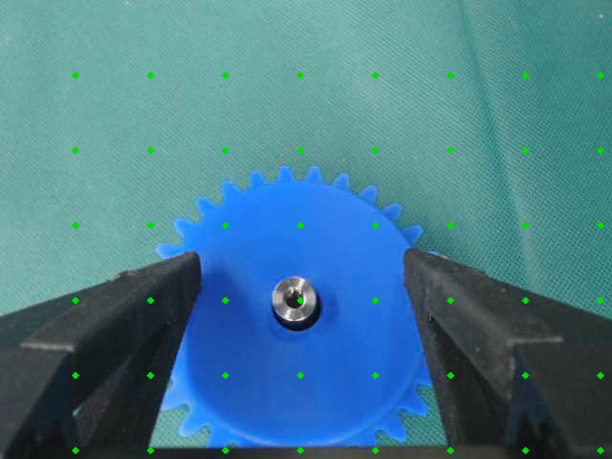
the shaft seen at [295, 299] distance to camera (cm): 16
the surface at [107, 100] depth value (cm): 23
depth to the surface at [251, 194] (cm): 18
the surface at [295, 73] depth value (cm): 23
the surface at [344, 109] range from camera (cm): 23
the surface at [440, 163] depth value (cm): 22
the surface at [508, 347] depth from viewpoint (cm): 9
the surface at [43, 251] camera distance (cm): 21
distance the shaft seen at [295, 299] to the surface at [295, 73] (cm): 10
